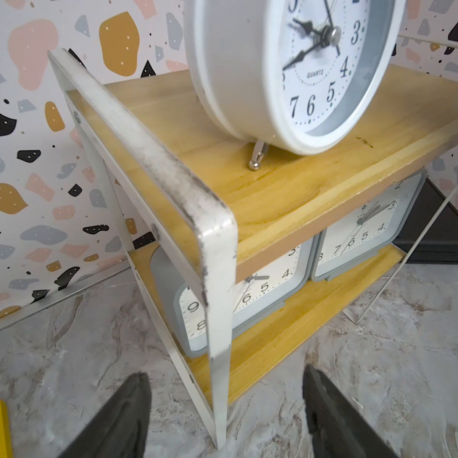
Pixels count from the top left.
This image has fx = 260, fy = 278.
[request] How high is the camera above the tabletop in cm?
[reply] 39.8
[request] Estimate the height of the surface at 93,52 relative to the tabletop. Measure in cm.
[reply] 31.8
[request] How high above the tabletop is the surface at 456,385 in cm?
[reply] 0.0
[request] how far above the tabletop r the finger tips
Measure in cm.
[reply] 29.5
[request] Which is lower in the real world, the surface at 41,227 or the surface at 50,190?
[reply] surface at 41,227
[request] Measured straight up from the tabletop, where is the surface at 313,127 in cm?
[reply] 34.7
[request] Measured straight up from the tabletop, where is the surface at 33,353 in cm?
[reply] 0.0
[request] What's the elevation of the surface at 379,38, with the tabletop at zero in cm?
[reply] 37.7
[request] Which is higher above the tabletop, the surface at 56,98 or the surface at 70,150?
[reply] surface at 56,98
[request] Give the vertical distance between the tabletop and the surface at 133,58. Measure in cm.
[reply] 30.6
